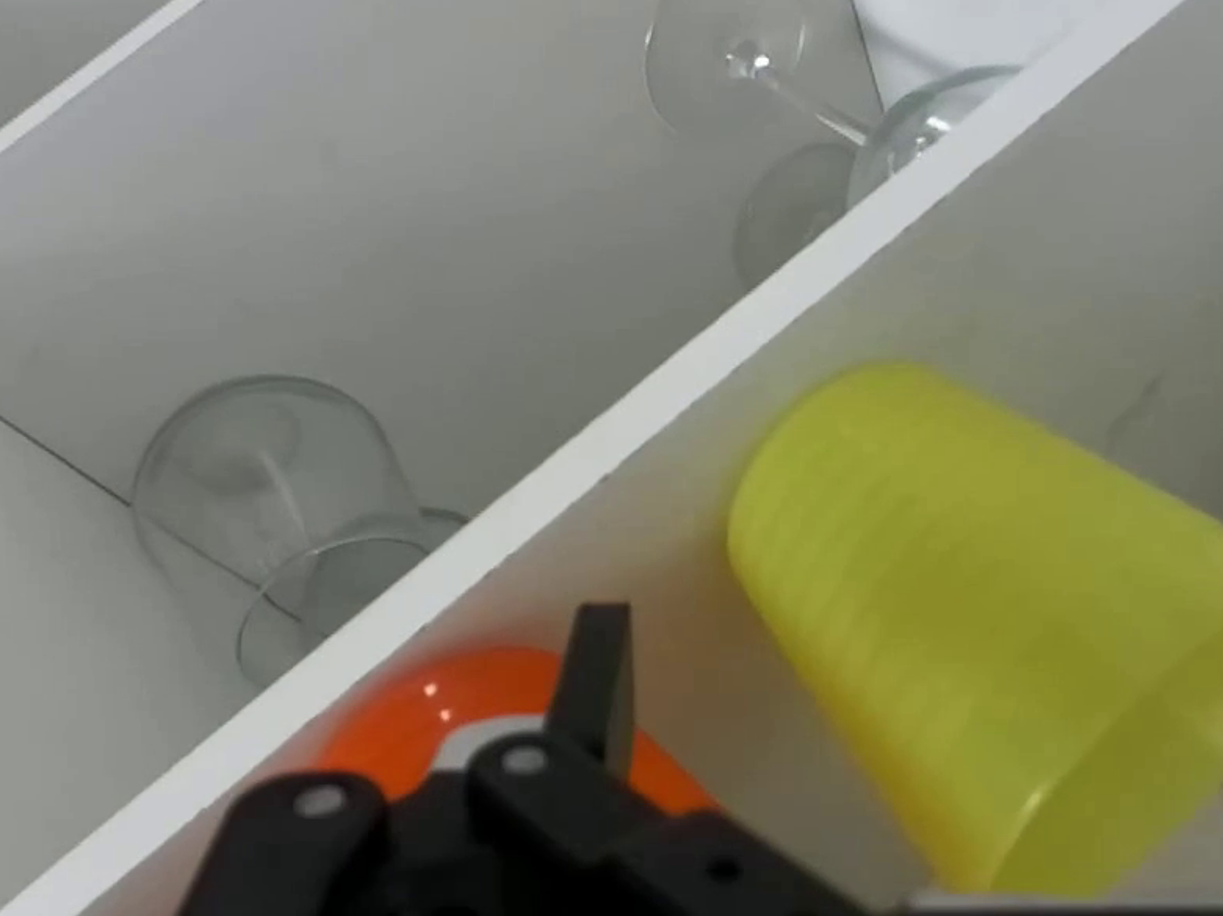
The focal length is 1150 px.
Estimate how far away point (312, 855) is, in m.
0.099
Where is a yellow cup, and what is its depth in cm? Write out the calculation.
Position in the image: (968, 598)
Endpoints: (890, 808), (1086, 452)
Span in pixels = sqrt((1086 - 890)^2 + (808 - 452)^2) = 406 px
True span: about 6.7 cm
Distance from the camera = focal length * true span / span in pixels = 1150 * 6.7 / 406 = 19.0 cm
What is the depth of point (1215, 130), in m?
0.237
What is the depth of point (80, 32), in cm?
55.6
